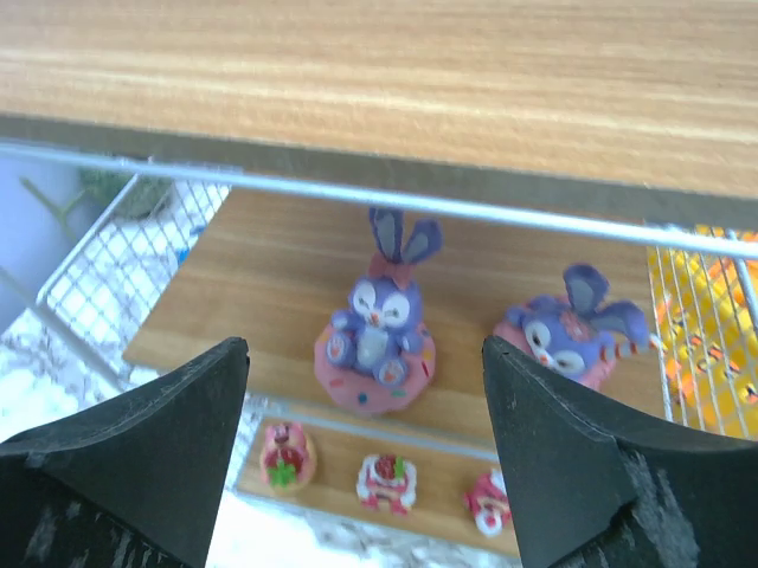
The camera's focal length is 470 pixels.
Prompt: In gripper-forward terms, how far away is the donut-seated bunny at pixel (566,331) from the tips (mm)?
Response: Moving straight along its axis, the tool tip reaches the level of the donut-seated bunny at pixel (566,331) after 28 mm.

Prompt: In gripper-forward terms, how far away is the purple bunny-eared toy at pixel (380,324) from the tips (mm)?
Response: Moving straight along its axis, the tool tip reaches the level of the purple bunny-eared toy at pixel (380,324) after 48 mm.

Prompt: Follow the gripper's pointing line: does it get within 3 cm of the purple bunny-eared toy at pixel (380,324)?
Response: no

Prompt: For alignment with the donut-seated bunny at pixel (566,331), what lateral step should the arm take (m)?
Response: Centering the tool tip on the donut-seated bunny at pixel (566,331) calls for a sideways translation of 0.083 m right.

